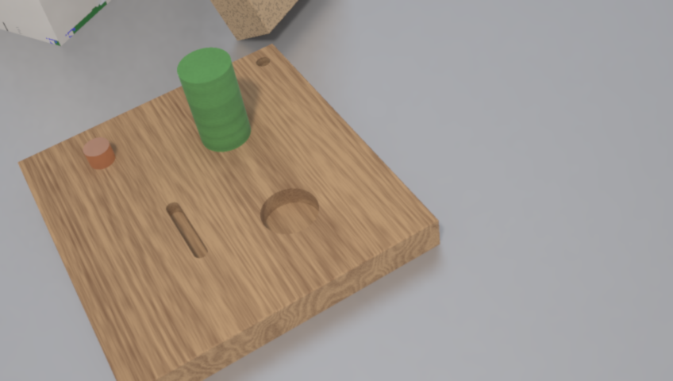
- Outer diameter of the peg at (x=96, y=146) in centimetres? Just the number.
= 1.0
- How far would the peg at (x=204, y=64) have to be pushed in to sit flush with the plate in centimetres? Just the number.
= 3.3
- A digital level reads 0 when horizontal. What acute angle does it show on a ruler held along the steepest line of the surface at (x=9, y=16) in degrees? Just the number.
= 90
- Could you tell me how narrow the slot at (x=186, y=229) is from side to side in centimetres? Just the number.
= 0.5
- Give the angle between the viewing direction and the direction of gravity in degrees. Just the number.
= 42
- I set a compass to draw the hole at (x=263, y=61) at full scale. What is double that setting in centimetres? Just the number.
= 0.6
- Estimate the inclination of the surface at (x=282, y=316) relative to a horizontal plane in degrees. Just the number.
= 90
